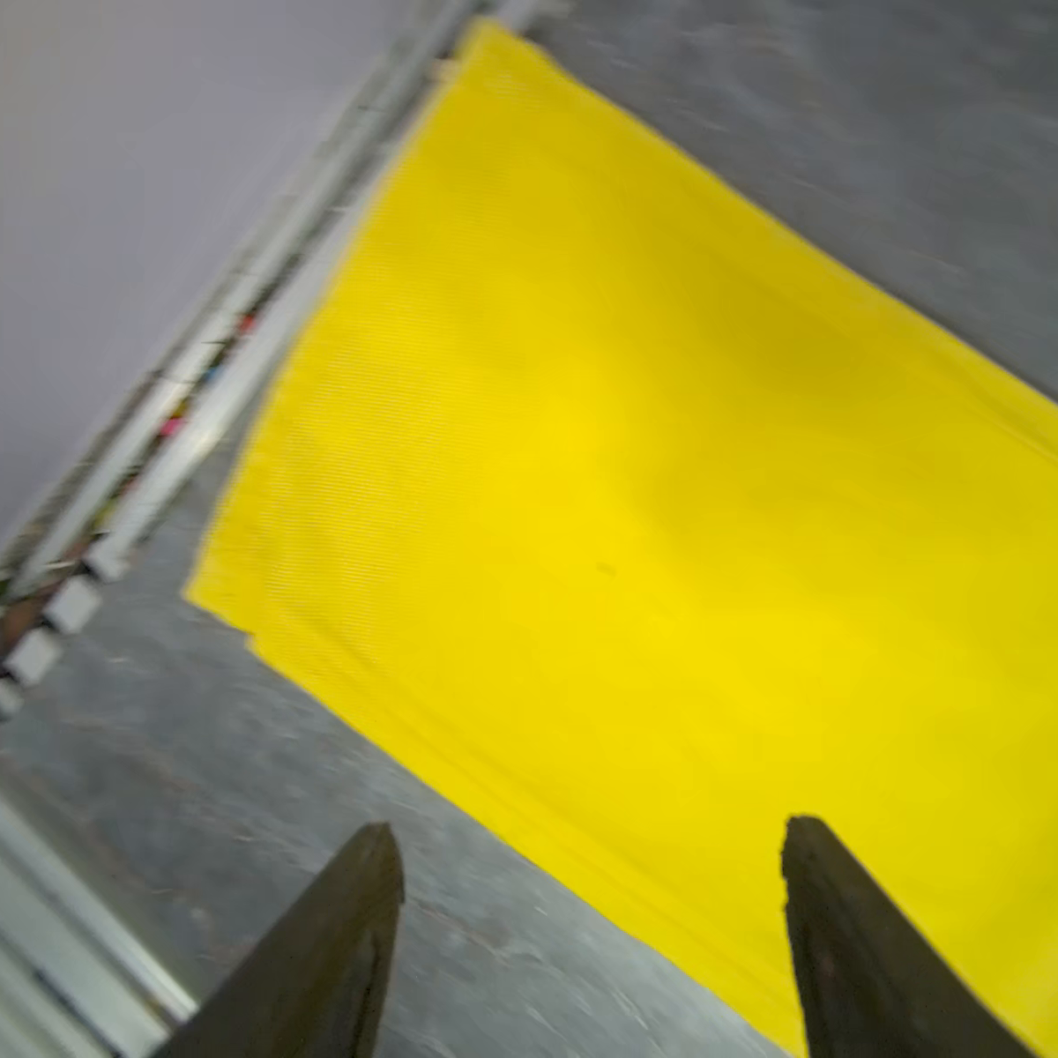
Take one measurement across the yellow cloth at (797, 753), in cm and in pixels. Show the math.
Real size ≈ 21.6 cm
Endpoints: (662, 952), (1041, 397)
Apparent size = √((1041 - 662)² + (952 - 397)²) = 672 px
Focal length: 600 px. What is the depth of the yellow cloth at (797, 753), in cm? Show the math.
Distance from the camera = focal length × real size / apparent size = 600 × 21.6 / 672 = 19.3 cm
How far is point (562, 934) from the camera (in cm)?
21.9
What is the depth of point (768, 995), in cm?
21.2
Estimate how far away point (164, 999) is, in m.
0.241
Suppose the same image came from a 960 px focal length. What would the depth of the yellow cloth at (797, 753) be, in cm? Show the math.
Distance from the camera = focal length × real size / apparent size = 960 × 21.6 / 672 = 30.9 cm
